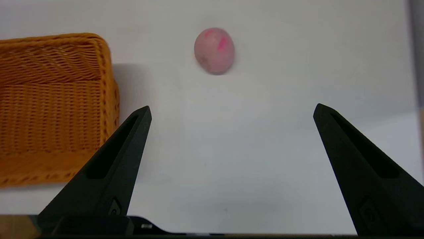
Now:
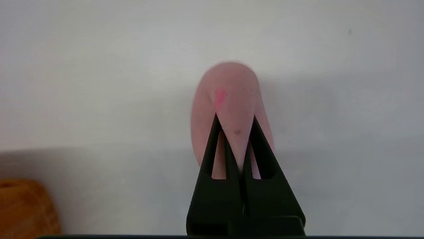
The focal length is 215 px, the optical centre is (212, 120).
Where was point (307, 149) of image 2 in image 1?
[249, 81]
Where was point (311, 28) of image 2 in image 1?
[251, 25]
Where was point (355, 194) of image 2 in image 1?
[274, 108]
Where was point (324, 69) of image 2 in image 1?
[257, 43]
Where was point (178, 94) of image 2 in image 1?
[185, 50]
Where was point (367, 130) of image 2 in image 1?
[279, 74]
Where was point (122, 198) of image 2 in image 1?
[146, 103]
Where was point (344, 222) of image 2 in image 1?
[268, 123]
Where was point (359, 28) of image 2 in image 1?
[274, 27]
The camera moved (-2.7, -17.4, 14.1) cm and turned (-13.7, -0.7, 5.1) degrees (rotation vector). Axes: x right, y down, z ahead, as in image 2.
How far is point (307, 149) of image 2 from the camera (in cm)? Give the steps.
Same point in image 1: (249, 81)
Lens distortion: small
With the camera's turn undone = (249, 81) rotated by (13.7, 0.7, -5.1) degrees = (248, 21)
Parallax in y = 21 - 149 = -128 px
Pixels from centre = 21 - 120 = -99 px
Depth = (focal length × move down - pixels from centre × move ahead) / parallax = (215 × (-17.4) - (-99) × 14.1) / (-128) = (-3741 - (-1395.9)) / (-128) = -2345.1 / (-128) = 18.3 cm
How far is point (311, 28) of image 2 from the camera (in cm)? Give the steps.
Same point in image 1: (251, 25)
Lens distortion: small
With the camera's turn undone = (251, 25) rotated by (13.7, 0.7, -5.1) degrees = (248, -49)
Parallax in y = -49 - 28 = -77 px
Pixels from centre = -49 - 120 = -169 px
Depth = (focal length × move down - pixels from centre × move ahead) / parallax = (215 × (-17.4) - (-169) × 14.1) / (-77) = (-3741 - (-2382.9)) / (-77) = -1358.1 / (-77) = 17.6 cm
